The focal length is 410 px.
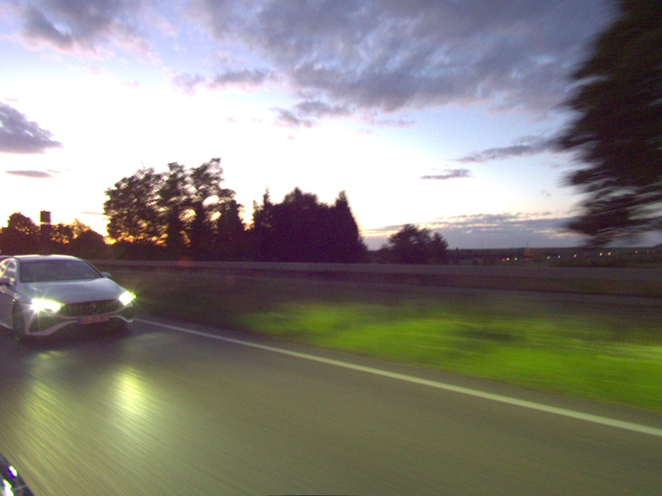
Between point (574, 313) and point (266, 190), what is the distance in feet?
123

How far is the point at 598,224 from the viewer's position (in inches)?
695

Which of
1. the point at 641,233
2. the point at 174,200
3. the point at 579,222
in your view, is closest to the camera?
the point at 641,233

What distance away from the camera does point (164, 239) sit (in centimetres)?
4141

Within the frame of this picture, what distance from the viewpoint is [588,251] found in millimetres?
19262

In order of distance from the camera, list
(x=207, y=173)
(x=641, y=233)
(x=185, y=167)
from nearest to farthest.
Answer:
(x=641, y=233), (x=185, y=167), (x=207, y=173)

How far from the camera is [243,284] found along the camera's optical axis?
9.86 m

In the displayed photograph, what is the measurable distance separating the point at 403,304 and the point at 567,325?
2568mm

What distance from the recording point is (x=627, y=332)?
5460 millimetres

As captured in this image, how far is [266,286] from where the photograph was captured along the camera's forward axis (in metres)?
10.2

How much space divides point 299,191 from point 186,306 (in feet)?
96.3

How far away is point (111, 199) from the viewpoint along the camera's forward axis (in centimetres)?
4467

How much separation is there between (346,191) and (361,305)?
28.5 metres

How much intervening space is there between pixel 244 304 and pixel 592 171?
50.3ft

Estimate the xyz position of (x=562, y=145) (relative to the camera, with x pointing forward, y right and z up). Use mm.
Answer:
(17327, 9428, 4075)

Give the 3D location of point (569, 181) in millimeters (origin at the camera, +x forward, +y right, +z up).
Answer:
(18361, 10304, 2809)

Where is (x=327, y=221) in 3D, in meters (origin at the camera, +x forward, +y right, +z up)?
(35.71, -0.32, 2.20)

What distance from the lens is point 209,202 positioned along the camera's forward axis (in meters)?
36.8

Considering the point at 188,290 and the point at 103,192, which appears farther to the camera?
the point at 103,192

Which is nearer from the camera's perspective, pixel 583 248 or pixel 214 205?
pixel 583 248

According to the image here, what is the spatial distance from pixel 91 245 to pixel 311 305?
57.8 m

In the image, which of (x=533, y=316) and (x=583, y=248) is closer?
(x=533, y=316)

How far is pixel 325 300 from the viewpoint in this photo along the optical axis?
8129 millimetres
